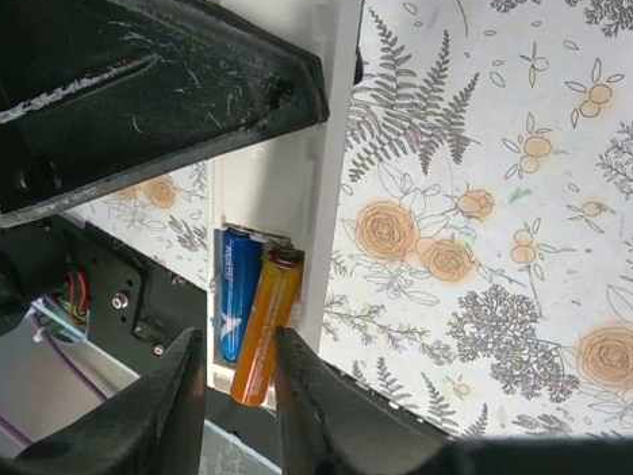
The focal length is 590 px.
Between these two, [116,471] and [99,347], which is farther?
[99,347]

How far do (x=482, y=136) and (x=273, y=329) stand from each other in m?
0.223

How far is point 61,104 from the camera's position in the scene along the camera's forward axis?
13.0 centimetres

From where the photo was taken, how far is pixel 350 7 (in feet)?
0.388

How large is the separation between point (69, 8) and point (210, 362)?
100 millimetres

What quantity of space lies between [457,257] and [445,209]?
0.031 m

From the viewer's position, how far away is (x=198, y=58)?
0.118 meters

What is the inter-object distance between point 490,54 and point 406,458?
0.289 metres

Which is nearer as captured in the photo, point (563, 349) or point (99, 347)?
point (563, 349)

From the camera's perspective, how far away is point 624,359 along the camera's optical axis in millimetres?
347

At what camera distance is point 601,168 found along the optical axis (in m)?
0.319

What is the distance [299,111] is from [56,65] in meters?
0.057

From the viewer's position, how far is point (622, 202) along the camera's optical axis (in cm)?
32.1

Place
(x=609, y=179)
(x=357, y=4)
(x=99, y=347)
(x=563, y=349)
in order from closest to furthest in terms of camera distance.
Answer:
1. (x=357, y=4)
2. (x=609, y=179)
3. (x=563, y=349)
4. (x=99, y=347)

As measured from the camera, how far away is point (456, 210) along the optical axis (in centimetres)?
35.5

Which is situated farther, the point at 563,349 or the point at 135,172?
the point at 563,349

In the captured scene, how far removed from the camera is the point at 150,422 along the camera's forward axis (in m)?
0.081

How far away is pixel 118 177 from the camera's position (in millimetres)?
128

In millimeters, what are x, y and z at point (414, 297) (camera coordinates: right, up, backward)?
(61, -39, -385)

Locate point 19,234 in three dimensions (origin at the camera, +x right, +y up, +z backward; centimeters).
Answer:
(-24.6, 0.3, -45.9)

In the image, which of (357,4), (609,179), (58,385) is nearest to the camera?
(357,4)

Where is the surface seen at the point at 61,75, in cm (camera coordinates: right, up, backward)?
(-5.7, 3.7, -12.7)

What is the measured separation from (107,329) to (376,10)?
35.3 cm
